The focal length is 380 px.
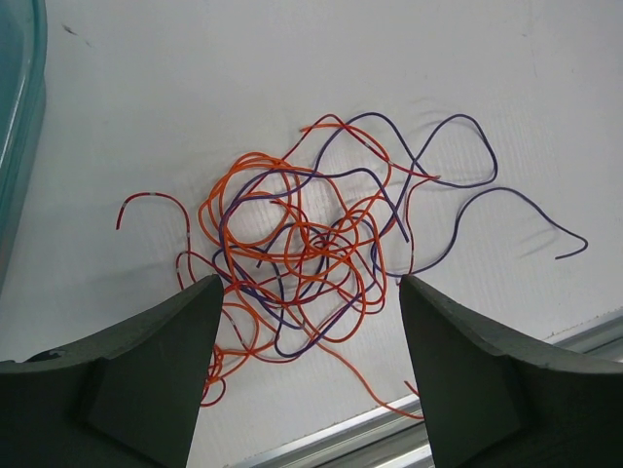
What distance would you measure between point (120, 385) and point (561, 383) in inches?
2.97

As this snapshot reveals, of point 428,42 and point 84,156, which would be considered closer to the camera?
point 84,156

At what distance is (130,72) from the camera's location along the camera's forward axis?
21.4cm

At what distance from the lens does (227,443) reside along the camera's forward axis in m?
0.244

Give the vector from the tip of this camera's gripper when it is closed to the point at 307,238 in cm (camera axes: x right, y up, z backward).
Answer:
(0.6, 2.2, -8.4)

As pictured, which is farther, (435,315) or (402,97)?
(402,97)

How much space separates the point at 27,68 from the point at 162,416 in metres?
0.126

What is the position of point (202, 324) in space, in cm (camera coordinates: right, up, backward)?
(-3.2, -2.6, -12.6)

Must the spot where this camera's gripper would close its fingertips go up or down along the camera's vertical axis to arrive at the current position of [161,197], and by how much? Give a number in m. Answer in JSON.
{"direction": "up", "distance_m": 0.046}

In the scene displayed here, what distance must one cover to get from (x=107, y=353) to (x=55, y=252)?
169mm

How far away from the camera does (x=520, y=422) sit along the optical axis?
62 mm

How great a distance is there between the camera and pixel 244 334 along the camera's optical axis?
0.239 m

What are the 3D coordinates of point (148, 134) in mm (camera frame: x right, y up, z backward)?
(-86, 65, -219)

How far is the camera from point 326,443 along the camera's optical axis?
258 millimetres

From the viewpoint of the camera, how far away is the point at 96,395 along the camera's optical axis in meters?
0.067

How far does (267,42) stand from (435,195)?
0.146 metres

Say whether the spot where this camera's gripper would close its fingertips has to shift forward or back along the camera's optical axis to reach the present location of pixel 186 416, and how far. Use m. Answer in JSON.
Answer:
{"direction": "back", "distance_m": 0.038}

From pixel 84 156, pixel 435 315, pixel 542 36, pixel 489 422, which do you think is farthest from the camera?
pixel 542 36

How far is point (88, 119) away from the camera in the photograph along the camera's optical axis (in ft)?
0.696

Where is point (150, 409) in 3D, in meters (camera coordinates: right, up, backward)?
(-0.034, -0.037, -0.087)

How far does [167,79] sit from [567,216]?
297 millimetres

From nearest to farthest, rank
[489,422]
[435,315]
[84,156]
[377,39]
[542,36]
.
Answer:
[489,422]
[435,315]
[84,156]
[377,39]
[542,36]

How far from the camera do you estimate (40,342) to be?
0.710ft

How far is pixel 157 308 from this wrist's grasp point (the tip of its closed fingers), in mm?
56

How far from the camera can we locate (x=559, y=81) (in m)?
0.271

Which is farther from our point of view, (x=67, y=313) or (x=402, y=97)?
(x=402, y=97)

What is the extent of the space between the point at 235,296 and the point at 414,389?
0.472ft
